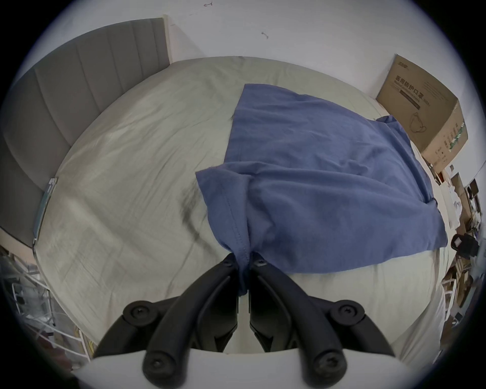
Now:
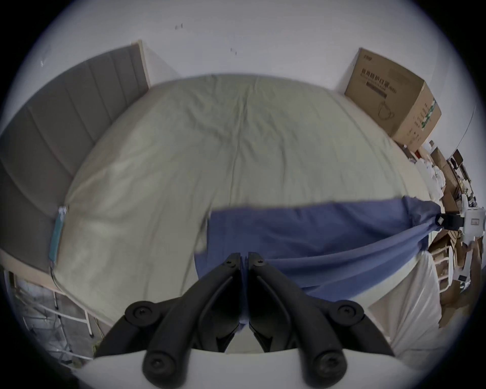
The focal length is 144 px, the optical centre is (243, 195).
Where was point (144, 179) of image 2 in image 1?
[136, 149]
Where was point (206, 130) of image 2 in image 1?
[227, 101]
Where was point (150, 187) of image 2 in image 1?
[140, 160]
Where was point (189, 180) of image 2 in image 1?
[193, 155]
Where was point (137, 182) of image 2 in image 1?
[127, 152]
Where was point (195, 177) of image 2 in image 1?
[201, 152]
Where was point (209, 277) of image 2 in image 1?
on the gripper
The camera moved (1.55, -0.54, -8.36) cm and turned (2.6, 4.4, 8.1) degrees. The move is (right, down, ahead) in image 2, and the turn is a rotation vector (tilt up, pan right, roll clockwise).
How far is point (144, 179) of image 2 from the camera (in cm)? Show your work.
In image 1: (136, 149)
Lens distortion: too large to triangulate
Estimated depth ≈ 24.8 cm
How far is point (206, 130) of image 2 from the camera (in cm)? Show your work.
In image 1: (227, 101)
Lens distortion: too large to triangulate
Estimated depth ≈ 33.4 cm
